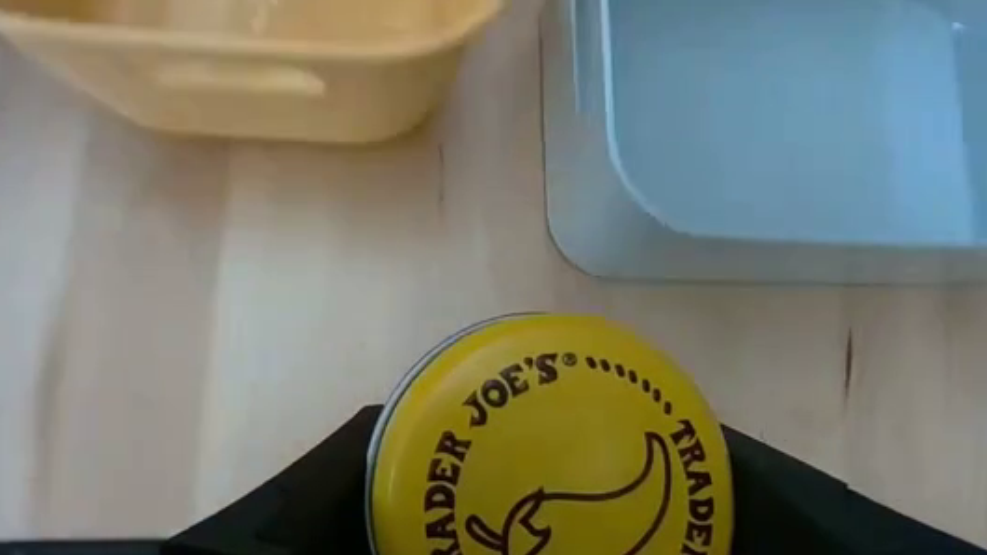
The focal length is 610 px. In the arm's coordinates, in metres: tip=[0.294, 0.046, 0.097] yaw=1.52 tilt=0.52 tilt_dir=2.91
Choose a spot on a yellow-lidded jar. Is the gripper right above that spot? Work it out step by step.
Yellow-lidded jar: at (550, 487)
Spot straight below the gripper: (517, 439)
Gap right in the image ≈ -0.003 m
Gap up in the image ≈ -0.005 m
Image right, in the arm's axes = (cos(yaw), sin(yaw)) = (cos(1.52), sin(1.52)) = (0.051, 0.999)
Image up, in the arm's axes = (-sin(yaw), cos(yaw)) = (-0.999, 0.051)
Move = gap right × image right + gap up × image up = -0.003 × (0.051, 0.999) + (-0.005) × (-0.999, 0.051) = (0.005, -0.003) m
New position = tip + move = (0.294, 0.046) + (0.005, -0.003) = (0.299, 0.043) m
Length of the move = √(0.005² + (-0.003)²) = 0.006 m
Lined up (within 0.02 m)? 0.006 < 0.02, so yes
